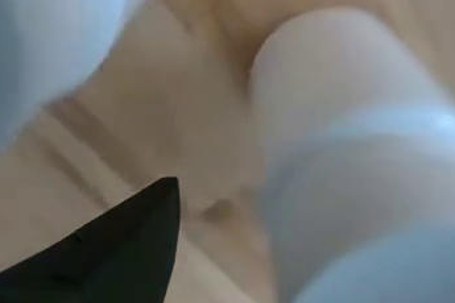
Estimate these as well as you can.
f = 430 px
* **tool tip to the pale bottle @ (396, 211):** 6 centimetres
